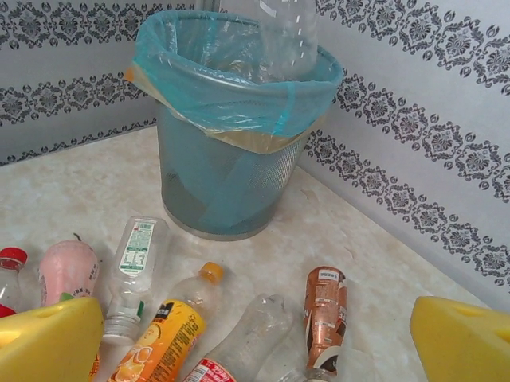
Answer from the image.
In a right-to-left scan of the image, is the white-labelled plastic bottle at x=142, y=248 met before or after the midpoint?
after
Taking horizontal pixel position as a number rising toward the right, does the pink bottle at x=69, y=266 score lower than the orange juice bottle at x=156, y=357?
yes
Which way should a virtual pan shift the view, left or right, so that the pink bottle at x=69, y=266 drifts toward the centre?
left
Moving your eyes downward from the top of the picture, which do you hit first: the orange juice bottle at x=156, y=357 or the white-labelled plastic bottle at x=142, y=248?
the white-labelled plastic bottle
